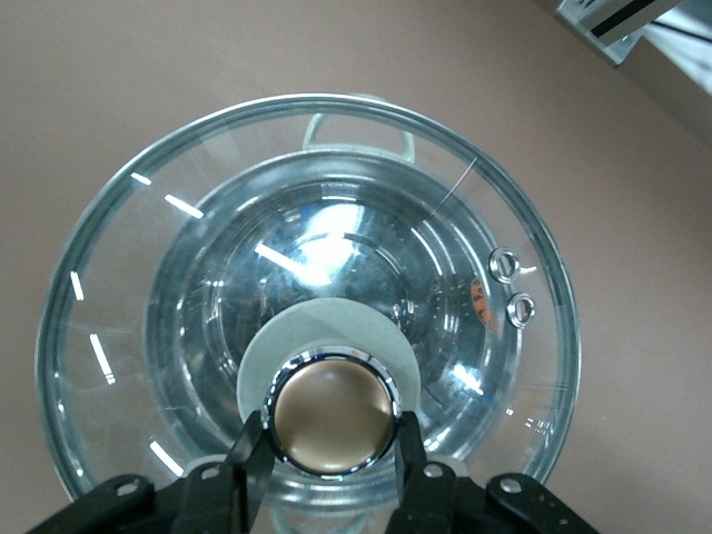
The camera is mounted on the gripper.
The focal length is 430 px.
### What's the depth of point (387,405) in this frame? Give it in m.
Roughly 0.148 m from the viewpoint.

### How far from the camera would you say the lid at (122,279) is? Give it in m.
It's roughly 0.203 m from the lens.

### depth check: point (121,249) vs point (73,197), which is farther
Point (73,197) is more distant.

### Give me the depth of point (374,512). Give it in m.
The depth is 0.211 m.

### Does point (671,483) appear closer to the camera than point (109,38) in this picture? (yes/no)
No.

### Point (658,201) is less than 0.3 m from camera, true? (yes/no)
No.

